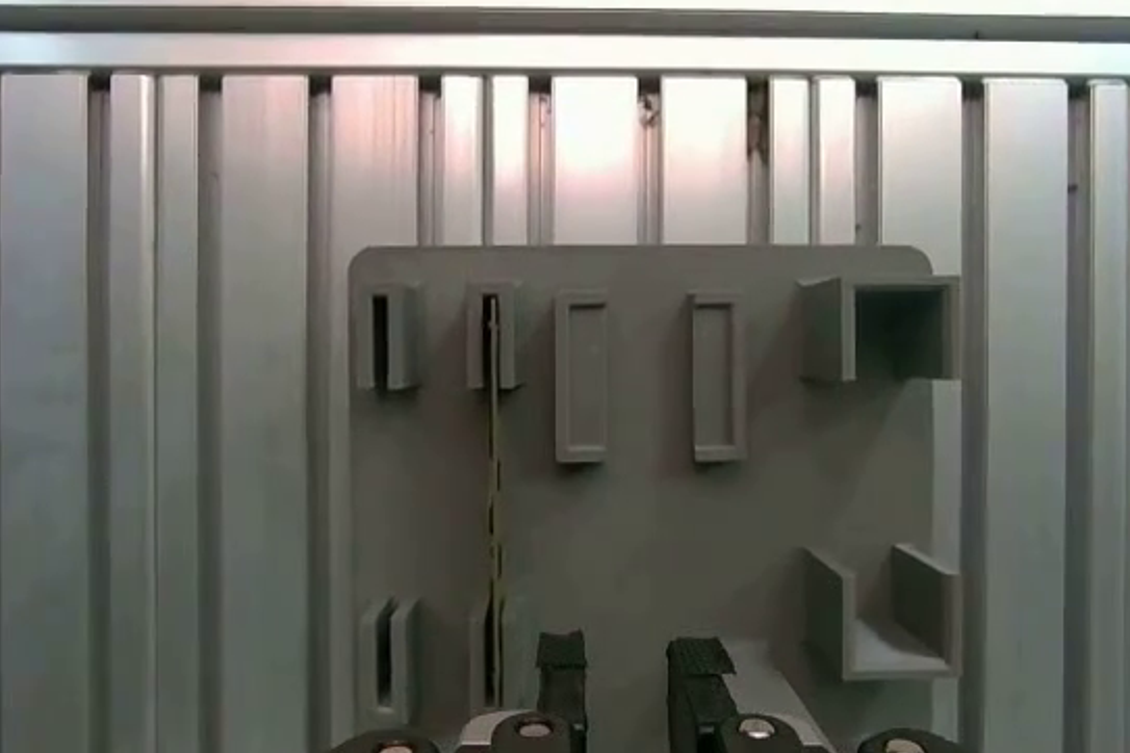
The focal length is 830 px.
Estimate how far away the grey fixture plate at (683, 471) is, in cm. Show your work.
True span ≈ 20.4 cm
Edge pixels: (354, 543), (928, 540)
Apparent span = √((928 − 354)² + (543 − 540)²) = 574 px
Depth = focal length × true span / apparent span = 830 × 20.4 / 574 = 29.5 cm
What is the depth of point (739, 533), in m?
0.292
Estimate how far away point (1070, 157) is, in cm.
30.8
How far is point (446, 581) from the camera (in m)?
0.291
